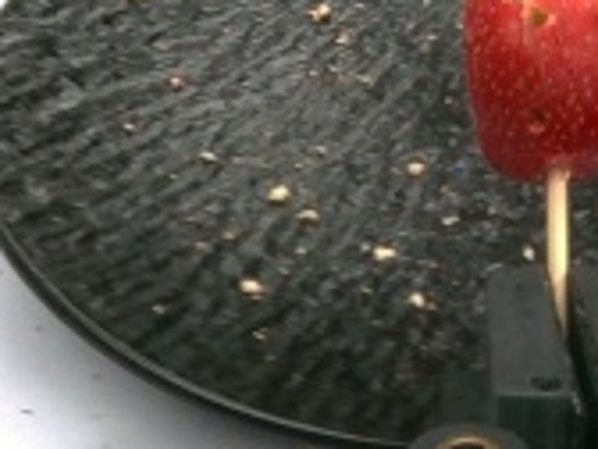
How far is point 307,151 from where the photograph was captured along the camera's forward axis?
0.204 meters

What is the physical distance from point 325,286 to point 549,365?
3.77 inches

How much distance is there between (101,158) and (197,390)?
7.0cm

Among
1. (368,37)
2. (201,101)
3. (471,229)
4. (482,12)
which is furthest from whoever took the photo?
(368,37)

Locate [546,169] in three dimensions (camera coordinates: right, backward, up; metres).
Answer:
(0.032, -0.098, 0.007)

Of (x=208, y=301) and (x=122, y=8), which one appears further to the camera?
(x=122, y=8)

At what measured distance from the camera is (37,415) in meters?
0.163

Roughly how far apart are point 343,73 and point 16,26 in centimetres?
8.1

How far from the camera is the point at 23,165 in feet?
0.588

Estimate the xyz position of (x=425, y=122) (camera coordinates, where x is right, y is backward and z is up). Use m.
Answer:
(0.035, -0.216, 0.028)

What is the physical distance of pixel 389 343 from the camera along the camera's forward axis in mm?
159

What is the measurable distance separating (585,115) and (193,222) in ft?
0.351

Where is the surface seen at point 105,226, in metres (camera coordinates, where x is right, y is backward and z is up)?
(-0.039, -0.174, -0.001)

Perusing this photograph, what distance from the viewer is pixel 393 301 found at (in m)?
0.170

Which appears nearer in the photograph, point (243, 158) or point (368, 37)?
point (243, 158)

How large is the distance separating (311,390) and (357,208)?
59mm

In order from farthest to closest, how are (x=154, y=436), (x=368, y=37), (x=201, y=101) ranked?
(x=368, y=37)
(x=201, y=101)
(x=154, y=436)

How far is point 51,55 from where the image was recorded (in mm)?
207

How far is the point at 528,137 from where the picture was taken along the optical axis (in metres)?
0.095

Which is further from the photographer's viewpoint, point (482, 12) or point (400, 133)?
point (400, 133)

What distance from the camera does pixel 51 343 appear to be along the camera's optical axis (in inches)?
6.87

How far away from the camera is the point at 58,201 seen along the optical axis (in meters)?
0.175
